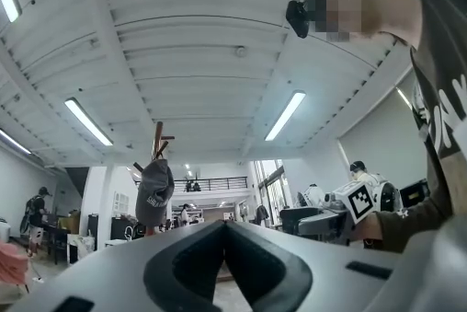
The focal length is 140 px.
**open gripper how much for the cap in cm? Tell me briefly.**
Looks like 11.8cm.

